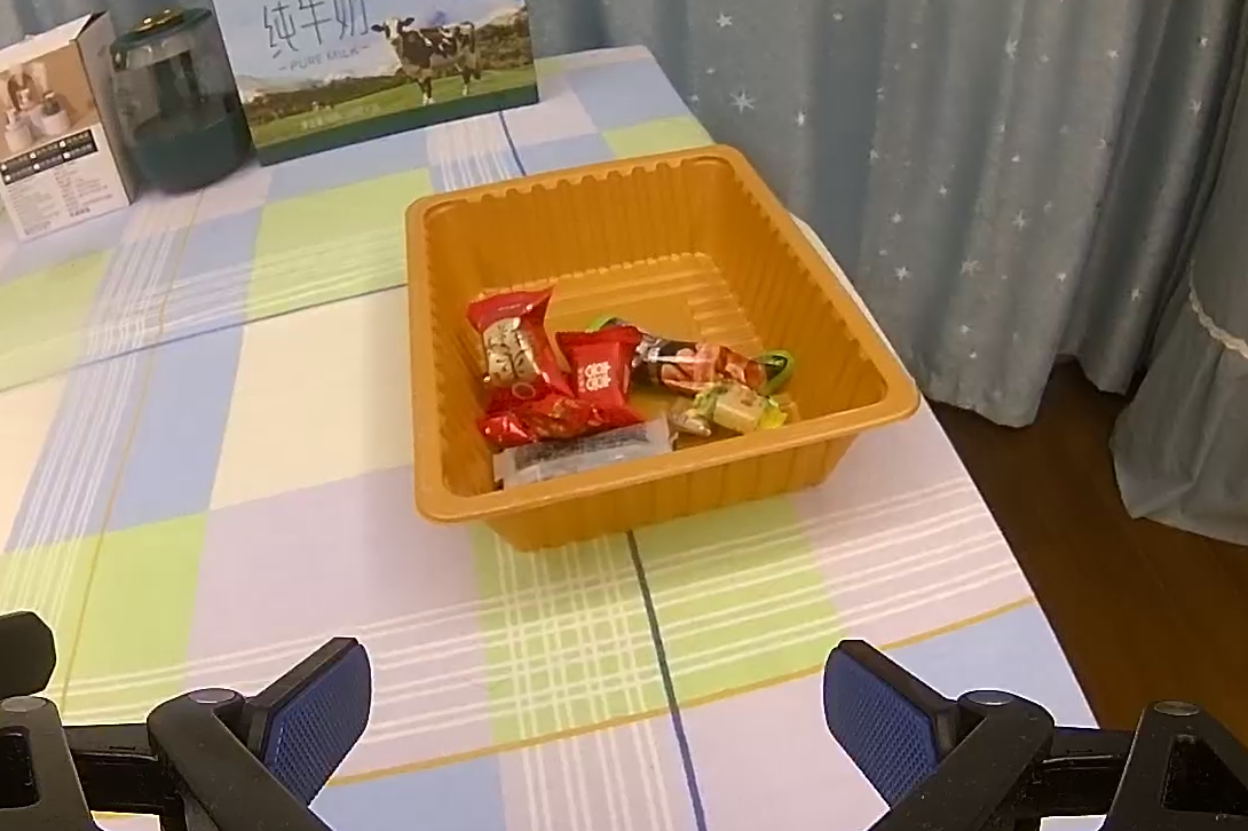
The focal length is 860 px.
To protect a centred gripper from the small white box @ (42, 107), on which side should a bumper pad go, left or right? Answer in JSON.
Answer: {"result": "left"}
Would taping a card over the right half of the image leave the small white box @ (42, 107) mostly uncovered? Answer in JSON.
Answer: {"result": "yes"}
